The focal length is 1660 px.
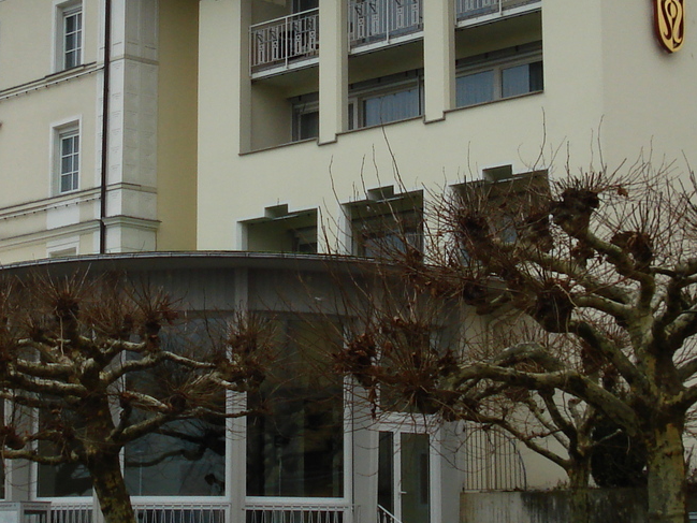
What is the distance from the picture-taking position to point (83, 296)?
815 inches

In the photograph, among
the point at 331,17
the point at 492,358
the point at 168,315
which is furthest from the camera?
the point at 331,17

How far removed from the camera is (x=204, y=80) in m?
31.9

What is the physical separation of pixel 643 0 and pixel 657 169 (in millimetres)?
2849

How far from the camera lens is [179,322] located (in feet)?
75.5

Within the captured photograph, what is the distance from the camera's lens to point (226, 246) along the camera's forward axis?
30.5m

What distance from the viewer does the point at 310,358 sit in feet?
73.9

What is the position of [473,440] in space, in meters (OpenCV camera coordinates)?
(1.92, 2.77, 26.11)

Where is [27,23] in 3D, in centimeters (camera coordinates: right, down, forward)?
(-680, -505, 3472)

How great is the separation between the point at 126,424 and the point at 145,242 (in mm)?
12303

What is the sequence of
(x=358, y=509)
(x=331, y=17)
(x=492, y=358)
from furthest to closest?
(x=331, y=17), (x=358, y=509), (x=492, y=358)

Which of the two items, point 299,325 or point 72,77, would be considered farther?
point 72,77

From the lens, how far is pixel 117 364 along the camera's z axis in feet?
82.1

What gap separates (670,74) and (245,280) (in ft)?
27.4

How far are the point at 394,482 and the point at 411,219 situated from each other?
3966 millimetres

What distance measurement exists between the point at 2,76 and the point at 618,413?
73.9ft

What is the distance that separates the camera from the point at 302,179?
29.8m

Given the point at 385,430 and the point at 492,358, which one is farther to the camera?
the point at 385,430

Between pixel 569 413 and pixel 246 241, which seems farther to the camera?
pixel 246 241

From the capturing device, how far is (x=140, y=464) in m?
24.1

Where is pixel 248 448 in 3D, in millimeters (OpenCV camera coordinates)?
(-1438, 2675, 23943)

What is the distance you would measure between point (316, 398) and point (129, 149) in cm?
1008

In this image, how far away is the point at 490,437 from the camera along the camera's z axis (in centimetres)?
2493
